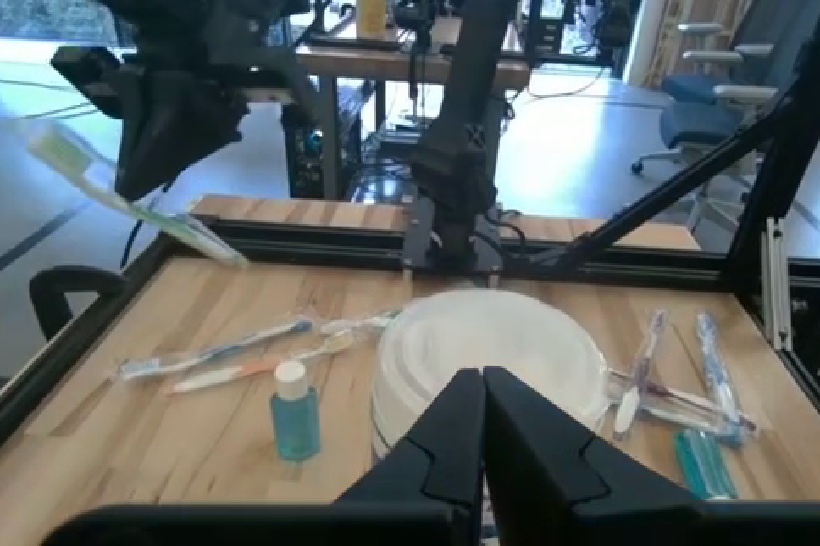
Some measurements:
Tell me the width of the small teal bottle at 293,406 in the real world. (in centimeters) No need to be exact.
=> roughly 3 cm
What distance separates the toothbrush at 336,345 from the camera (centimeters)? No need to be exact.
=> The toothbrush at 336,345 sits about 57 cm away.
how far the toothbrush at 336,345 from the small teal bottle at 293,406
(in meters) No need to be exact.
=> 0.16 m
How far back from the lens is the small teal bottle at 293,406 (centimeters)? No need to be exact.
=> 41 cm from the camera.
